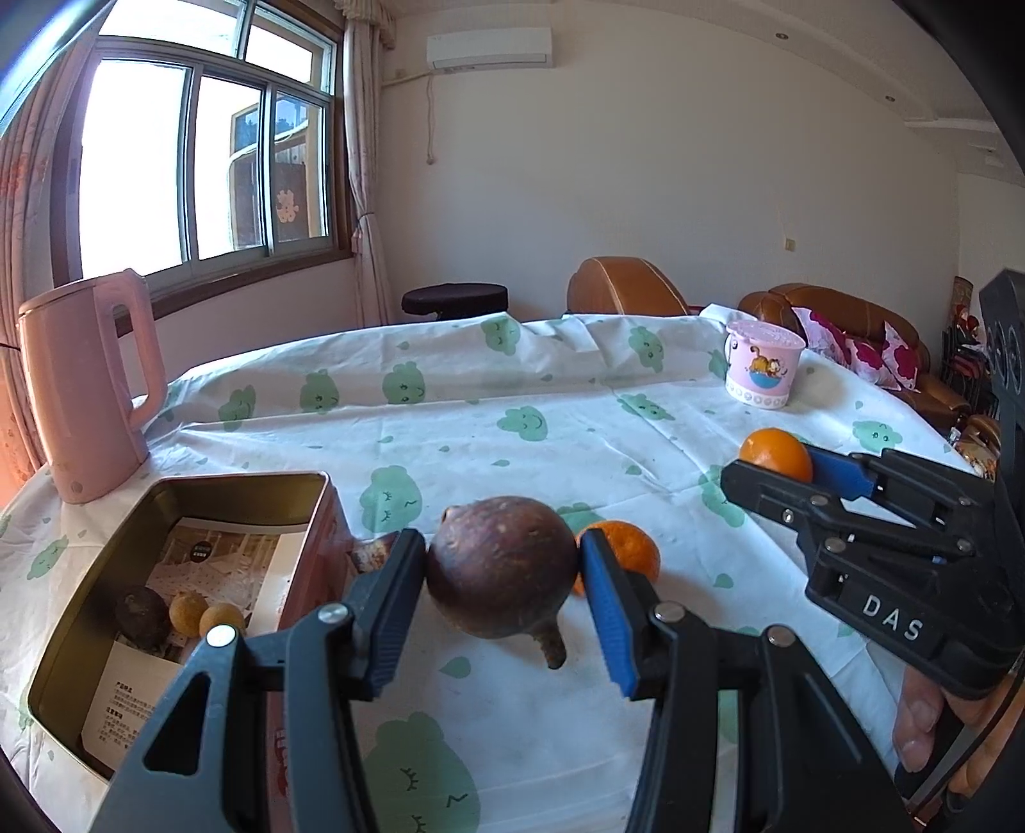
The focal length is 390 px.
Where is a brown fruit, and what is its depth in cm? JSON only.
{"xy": [503, 559], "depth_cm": 10.1}
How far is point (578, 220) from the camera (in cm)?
211.7
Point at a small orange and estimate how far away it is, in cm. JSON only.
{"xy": [774, 449], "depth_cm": 12.9}
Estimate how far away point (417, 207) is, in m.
2.14
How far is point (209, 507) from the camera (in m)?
0.21
